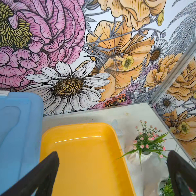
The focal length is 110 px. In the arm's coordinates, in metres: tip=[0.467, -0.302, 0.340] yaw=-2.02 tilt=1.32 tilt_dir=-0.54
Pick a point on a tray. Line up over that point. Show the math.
Tray: at (86, 153)
Going straight down, the gripper lands at: (85, 192)
Offset right in the picture ~ 0.007 m
Offset up in the picture ~ 0.128 m
Picture right, in the arm's axes = (cos(yaw), sin(yaw)) = (cos(-2.02), sin(-2.02)) = (-0.434, -0.901)
Picture up, in the arm's axes = (-sin(yaw), cos(yaw)) = (0.901, -0.434)
Move = offset right * picture right + offset up * picture up = 0.007 * (-0.434, -0.901) + 0.128 * (0.901, -0.434) = (0.112, -0.062) m
New position = tip + move = (0.467, -0.302) + (0.112, -0.062) = (0.579, -0.364) m
Distance to move = sqrt(0.112**2 + (-0.062)**2) = 0.128 m
Lined up before moving (within 0.02 m)? 0.128 >= 0.02, so no
